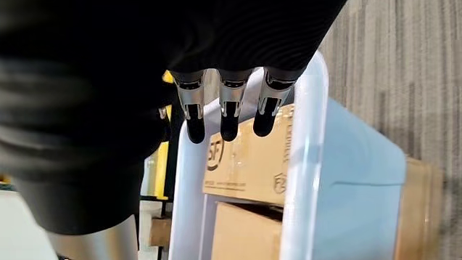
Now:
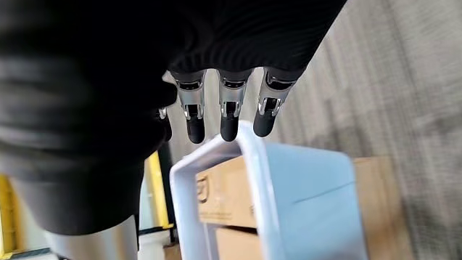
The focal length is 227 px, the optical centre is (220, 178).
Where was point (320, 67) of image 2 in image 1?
[383, 54]
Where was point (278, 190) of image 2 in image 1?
[325, 159]
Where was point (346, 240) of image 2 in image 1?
[378, 249]
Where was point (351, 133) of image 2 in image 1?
[401, 135]
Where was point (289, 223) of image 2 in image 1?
[326, 206]
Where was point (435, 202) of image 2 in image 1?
out of view
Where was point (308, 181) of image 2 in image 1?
[359, 162]
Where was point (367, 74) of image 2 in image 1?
[440, 69]
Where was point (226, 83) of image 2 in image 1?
on the gripper
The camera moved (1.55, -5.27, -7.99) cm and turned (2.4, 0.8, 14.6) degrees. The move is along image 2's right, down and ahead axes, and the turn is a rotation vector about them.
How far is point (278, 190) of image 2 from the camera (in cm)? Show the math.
Same point in image 1: (325, 159)
Lens distortion: small
Corrected for the turn = (325, 159) rotated by (-2.4, -0.8, -14.6) degrees = (314, 143)
Shift in y = 143 - 190 = -47 px
Pixels from centre = 143 - 178 = -35 px
Depth = (focal length × move down - pixels from centre × move ahead) / shift = (227 × (-5.27) - (-35) × (-7.99)) / (-47) = (-1196.29 - 279.65) / (-47) = -1475.94 / (-47) = 31.4 cm
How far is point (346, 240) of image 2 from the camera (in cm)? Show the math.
Same point in image 1: (378, 249)
Lens distortion: small
Corrected for the turn = (378, 249) rotated by (-2.4, -0.8, -14.6) degrees = (389, 217)
Shift in x = 389 - 346 = 43 px
Pixels from centre = 389 - 220 = 169 px
Depth = (focal length × move right - pixels from centre × move ahead) / shift = (227 × 1.55 - 169 × (-7.99)) / 43 = (351.85 - (-1350.31)) / 43 = 1702.16 / 43 = 39.6 cm
